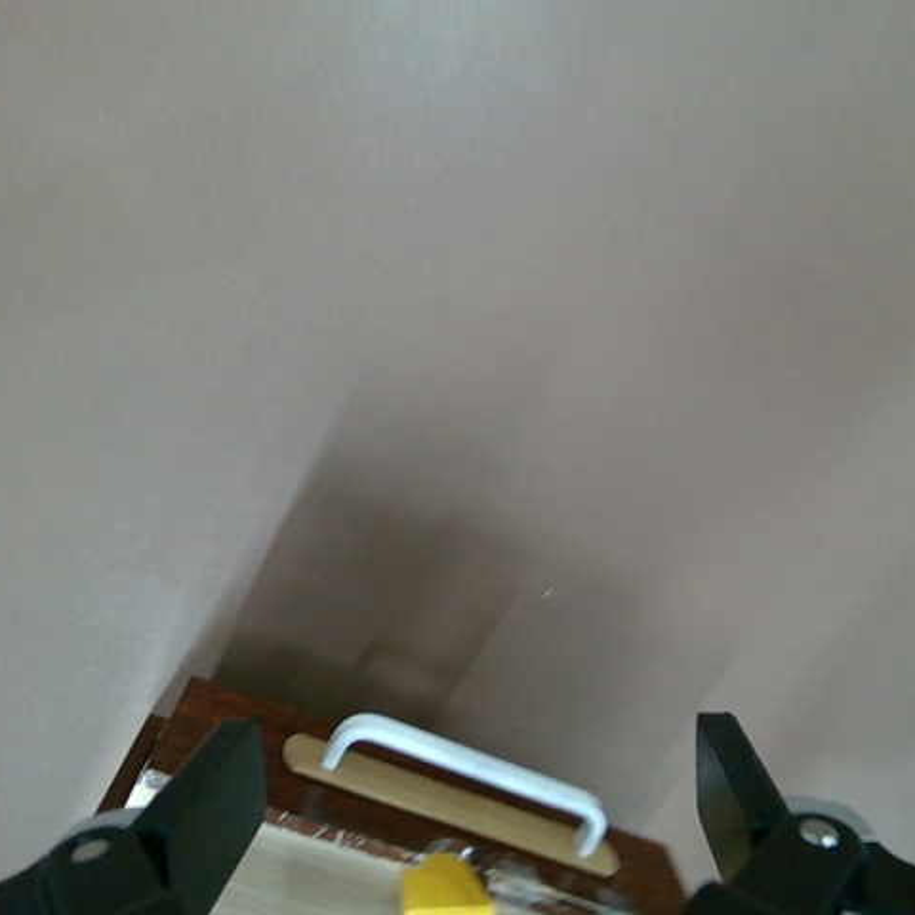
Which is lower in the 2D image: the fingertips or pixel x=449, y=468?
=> The fingertips.
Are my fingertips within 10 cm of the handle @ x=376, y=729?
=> Nope.
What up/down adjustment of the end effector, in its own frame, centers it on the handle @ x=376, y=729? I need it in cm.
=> Down: 10.5 cm.
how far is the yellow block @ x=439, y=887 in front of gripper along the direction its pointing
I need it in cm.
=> About 19.0 cm.
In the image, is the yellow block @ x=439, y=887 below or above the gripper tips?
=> Below.
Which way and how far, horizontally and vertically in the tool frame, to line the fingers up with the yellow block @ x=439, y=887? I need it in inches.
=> Left: 1.3 in, down: 7.1 in.
